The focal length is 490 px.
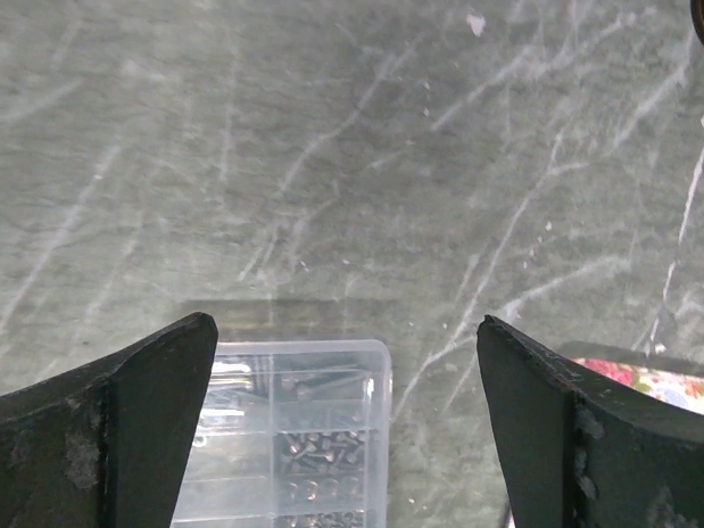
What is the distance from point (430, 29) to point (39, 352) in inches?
11.97

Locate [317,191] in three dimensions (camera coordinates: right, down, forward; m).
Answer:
(-0.021, -0.044, 0.301)

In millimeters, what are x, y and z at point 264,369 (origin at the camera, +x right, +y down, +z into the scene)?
(-52, 63, 295)

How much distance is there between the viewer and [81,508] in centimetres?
8.0

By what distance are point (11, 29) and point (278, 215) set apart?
0.569 ft

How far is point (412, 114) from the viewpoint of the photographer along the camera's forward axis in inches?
11.88

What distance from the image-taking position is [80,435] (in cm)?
8.0

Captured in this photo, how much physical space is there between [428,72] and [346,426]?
22.3cm

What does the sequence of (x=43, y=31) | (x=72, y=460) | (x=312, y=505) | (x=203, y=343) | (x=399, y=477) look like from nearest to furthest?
1. (x=72, y=460)
2. (x=203, y=343)
3. (x=43, y=31)
4. (x=312, y=505)
5. (x=399, y=477)

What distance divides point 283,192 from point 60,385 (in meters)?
0.218

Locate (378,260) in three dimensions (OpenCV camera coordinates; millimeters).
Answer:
(17, -3, 312)

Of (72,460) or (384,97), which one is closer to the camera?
(72,460)

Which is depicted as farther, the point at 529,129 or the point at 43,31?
the point at 529,129

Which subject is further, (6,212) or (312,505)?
(312,505)

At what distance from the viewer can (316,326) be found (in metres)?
0.312

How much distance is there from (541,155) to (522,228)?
0.160 feet

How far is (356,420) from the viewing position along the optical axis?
302 millimetres

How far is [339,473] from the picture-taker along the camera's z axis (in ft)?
1.007

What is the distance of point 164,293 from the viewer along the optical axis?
0.298m

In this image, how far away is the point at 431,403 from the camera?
1.084ft

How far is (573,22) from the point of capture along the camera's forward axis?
1.006 ft

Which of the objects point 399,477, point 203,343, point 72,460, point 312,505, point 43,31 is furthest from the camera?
point 399,477

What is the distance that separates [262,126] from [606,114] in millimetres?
224
